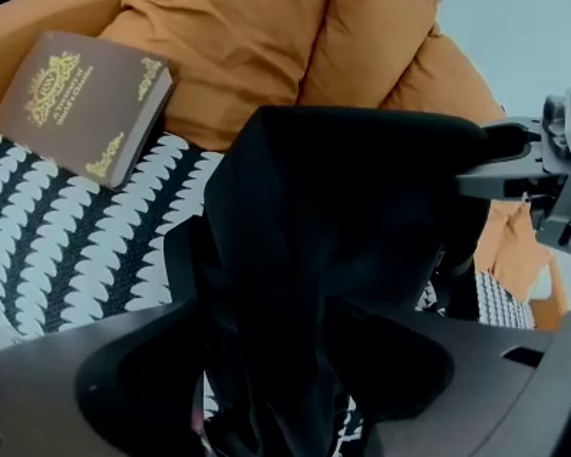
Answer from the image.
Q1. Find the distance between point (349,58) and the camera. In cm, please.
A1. Around 26.5 centimeters.

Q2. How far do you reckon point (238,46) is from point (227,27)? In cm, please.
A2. Around 3.1 centimeters.

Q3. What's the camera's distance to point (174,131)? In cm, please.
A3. Around 25.4 centimeters.

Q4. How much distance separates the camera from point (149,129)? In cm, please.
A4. Around 21.2 centimeters.

